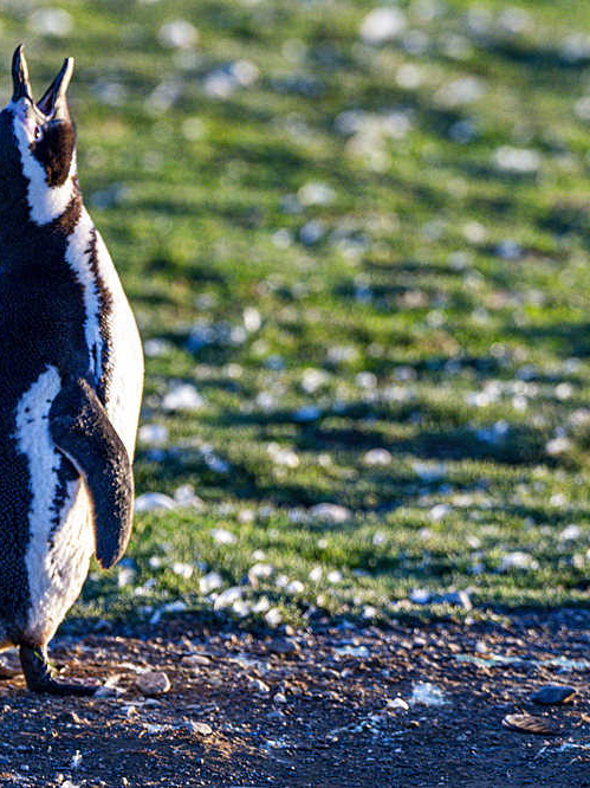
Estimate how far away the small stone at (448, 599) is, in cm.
1468.0
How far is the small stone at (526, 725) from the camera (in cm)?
1134.4
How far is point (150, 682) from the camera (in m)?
12.187
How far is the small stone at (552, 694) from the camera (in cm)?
1188.3
